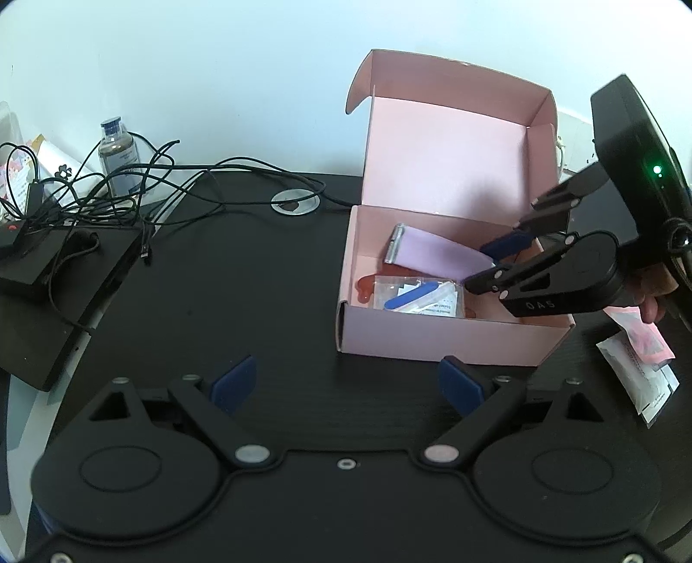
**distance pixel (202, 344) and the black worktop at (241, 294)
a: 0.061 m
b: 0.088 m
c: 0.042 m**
a

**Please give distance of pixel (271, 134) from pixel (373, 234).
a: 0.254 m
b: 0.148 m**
a

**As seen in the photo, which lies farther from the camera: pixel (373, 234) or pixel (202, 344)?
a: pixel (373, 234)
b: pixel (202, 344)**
a

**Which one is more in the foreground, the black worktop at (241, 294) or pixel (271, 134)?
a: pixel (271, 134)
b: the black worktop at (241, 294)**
b

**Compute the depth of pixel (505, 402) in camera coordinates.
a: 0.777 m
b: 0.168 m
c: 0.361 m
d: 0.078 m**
d

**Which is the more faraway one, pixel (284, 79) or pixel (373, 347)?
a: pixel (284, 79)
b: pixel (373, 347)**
a

